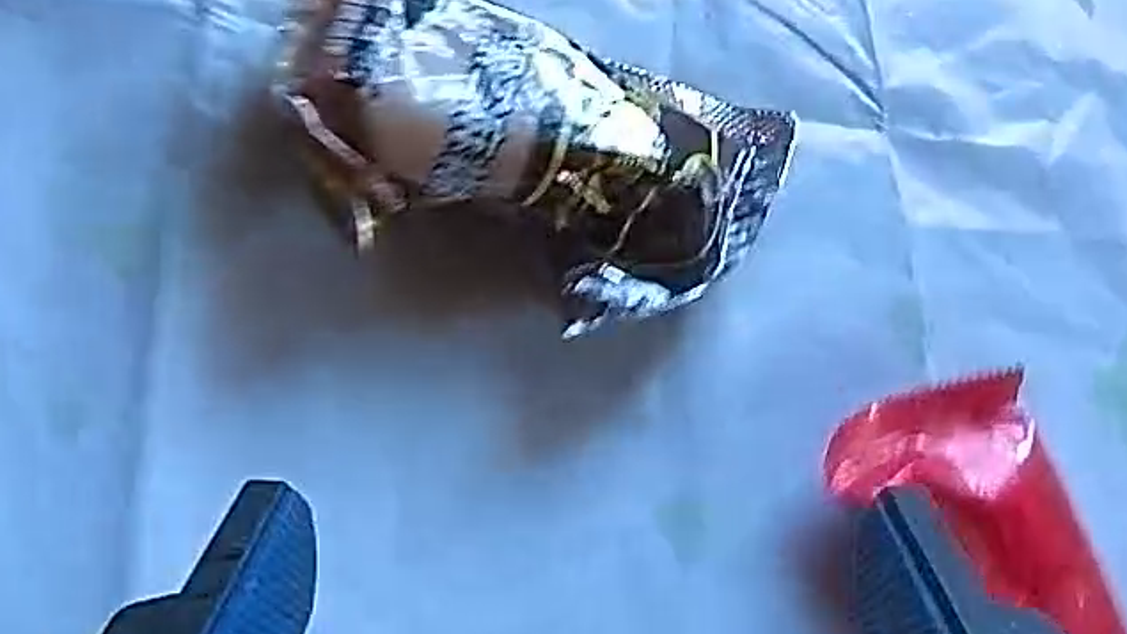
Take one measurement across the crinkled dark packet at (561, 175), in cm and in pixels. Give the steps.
Physical size ~ 10.2 cm
Endpoints: (285, 37), (737, 263)
Size in the image = sqrt((737 - 285)**2 + (263 - 37)**2) = 505 px
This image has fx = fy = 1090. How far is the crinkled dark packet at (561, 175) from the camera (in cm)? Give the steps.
Distance = focal length * physical size / size in the image = 1090 * 10.2 / 505 = 22.0 cm
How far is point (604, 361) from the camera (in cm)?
22.0
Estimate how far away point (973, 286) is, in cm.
26.1
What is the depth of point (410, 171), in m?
0.196
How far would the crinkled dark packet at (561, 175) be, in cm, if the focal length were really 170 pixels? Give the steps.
Distance = focal length * physical size / size in the image = 170 * 10.2 / 505 = 3.4 cm
